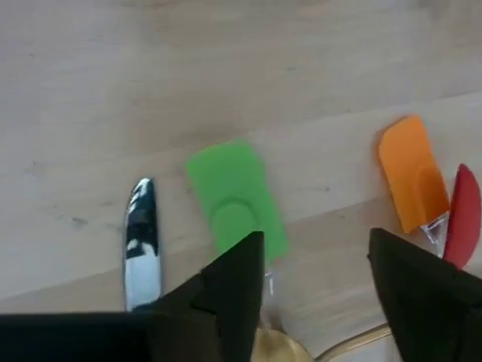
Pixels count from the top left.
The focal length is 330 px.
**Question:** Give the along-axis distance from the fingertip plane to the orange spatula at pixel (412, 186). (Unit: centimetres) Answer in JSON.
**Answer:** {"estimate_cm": 6.7}

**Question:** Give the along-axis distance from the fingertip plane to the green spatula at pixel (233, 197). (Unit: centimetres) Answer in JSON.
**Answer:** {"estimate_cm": 3.8}

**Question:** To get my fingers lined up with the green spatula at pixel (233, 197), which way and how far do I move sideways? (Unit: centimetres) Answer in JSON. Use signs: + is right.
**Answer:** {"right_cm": -3.3}

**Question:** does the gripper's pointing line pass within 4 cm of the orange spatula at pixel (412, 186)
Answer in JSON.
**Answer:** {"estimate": false}

